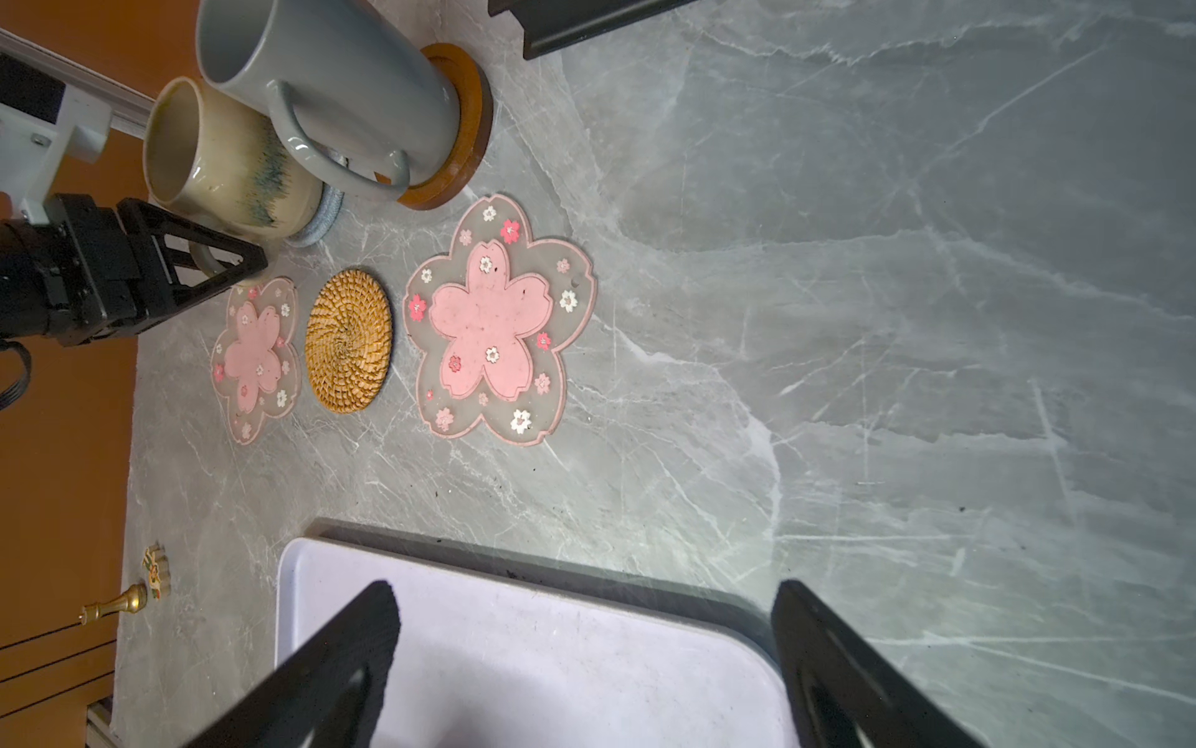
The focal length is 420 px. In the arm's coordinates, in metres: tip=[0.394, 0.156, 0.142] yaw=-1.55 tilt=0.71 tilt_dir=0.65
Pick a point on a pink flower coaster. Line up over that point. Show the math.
Pink flower coaster: at (500, 300)
Going straight down, the gripper lands at: (704, 497)
Gap right in the picture: about -0.127 m
Gap up in the picture: about 0.106 m
Picture right, in the arm's axes = (cos(yaw), sin(yaw)) = (cos(-1.55), sin(-1.55)) = (0.021, -1.000)
Picture up, in the arm's axes = (-sin(yaw), cos(yaw)) = (1.000, 0.021)
Move = gap right * picture right + gap up * picture up = -0.127 * (0.021, -1.000) + 0.106 * (1.000, 0.021) = (0.103, 0.129) m
Goal = tip + move = (0.394, 0.156) + (0.103, 0.129) = (0.497, 0.285) m
Distance to move = sqrt(0.103^2 + 0.129^2) = 0.165 m
Already lined up (within 0.02 m)? 0.165 >= 0.02, so no
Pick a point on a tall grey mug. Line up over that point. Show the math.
Tall grey mug: at (313, 60)
Going straight down, the gripper lands at: (704, 497)
Gap right in the picture: about -0.163 m
Gap up in the picture: about 0.198 m
Picture right, in the arm's axes = (cos(yaw), sin(yaw)) = (cos(-1.55), sin(-1.55)) = (0.021, -1.000)
Picture up, in the arm's axes = (-sin(yaw), cos(yaw)) = (1.000, 0.021)
Move = gap right * picture right + gap up * picture up = -0.163 * (0.021, -1.000) + 0.198 * (1.000, 0.021) = (0.195, 0.167) m
Goal = tip + move = (0.394, 0.156) + (0.195, 0.167) = (0.589, 0.323) m
Distance to move = sqrt(0.195^2 + 0.167^2) = 0.257 m
Already lined up (within 0.02 m)? 0.257 >= 0.02, so no
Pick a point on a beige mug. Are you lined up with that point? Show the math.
Beige mug: at (222, 172)
Going straight down, the gripper lands at: (704, 497)
Gap right in the picture: about -0.299 m
Gap up in the picture: about 0.186 m
Picture right, in the arm's axes = (cos(yaw), sin(yaw)) = (cos(-1.55), sin(-1.55)) = (0.021, -1.000)
Picture up, in the arm's axes = (-sin(yaw), cos(yaw)) = (1.000, 0.021)
Move = gap right * picture right + gap up * picture up = -0.299 * (0.021, -1.000) + 0.186 * (1.000, 0.021) = (0.180, 0.303) m
Goal = tip + move = (0.394, 0.156) + (0.180, 0.303) = (0.574, 0.459) m
Distance to move = sqrt(0.180^2 + 0.303^2) = 0.352 m
Lined up (within 0.02 m)? 0.352 >= 0.02, so no
